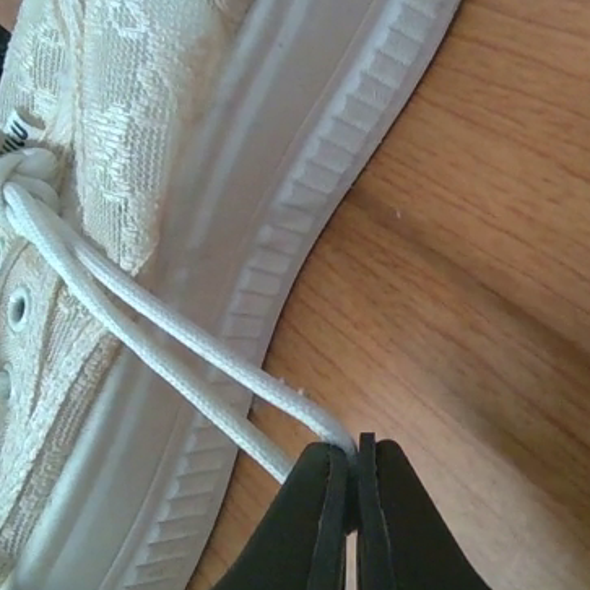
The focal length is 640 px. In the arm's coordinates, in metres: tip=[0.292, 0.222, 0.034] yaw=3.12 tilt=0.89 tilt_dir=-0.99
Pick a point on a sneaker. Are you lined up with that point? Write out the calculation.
Sneaker: pixel (231, 23)
Where the gripper would land if it went straight down: (443, 462)
Gap right in the image ≈ -0.015 m
Gap up in the image ≈ 0.074 m
Image right, in the arm's axes = (cos(yaw), sin(yaw)) = (cos(3.12), sin(3.12)) = (-1.000, 0.022)
Image up, in the arm's axes = (-sin(yaw), cos(yaw)) = (-0.022, -1.000)
Move = gap right * image right + gap up * image up = -0.015 * (-1.000, 0.022) + 0.074 * (-0.022, -1.000) = (0.013, -0.074) m
Goal = tip + move = (0.292, 0.222) + (0.013, -0.074) = (0.305, 0.148) m
Distance to move = sqrt(0.013^2 + (-0.074)^2) = 0.075 m
Lined up (within 0.02 m)? 0.075 >= 0.02, so no
